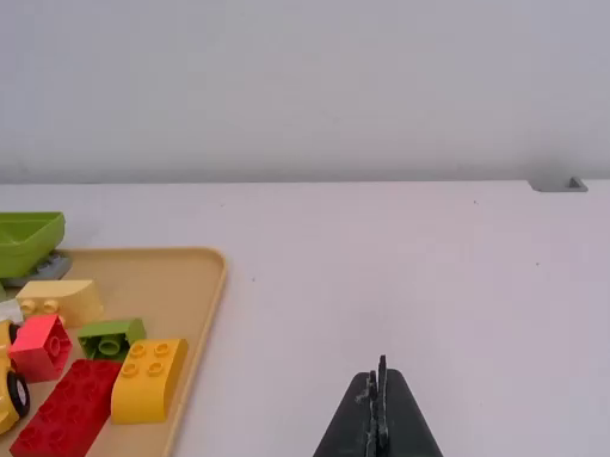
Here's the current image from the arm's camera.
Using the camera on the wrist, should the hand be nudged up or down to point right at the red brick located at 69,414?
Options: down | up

down

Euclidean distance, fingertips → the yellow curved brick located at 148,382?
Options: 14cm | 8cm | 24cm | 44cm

24cm

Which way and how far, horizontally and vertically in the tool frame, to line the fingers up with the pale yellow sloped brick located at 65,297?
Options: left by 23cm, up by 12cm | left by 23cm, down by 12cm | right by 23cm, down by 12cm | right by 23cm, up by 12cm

left by 23cm, down by 12cm

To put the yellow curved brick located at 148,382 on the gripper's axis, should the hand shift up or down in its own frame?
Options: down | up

down

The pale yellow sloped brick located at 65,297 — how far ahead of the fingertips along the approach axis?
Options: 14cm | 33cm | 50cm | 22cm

22cm

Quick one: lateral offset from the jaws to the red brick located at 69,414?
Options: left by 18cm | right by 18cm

left by 18cm

